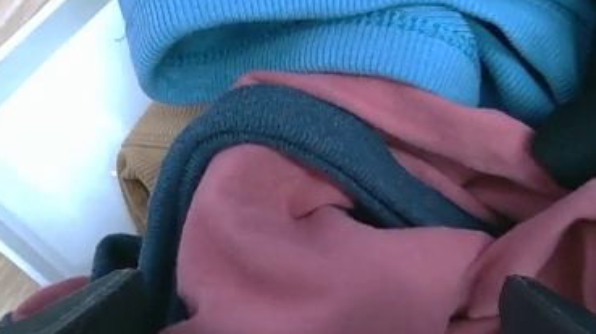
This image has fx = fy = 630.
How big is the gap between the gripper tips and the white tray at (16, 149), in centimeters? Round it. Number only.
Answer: 15
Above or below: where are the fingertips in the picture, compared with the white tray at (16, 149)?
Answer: below
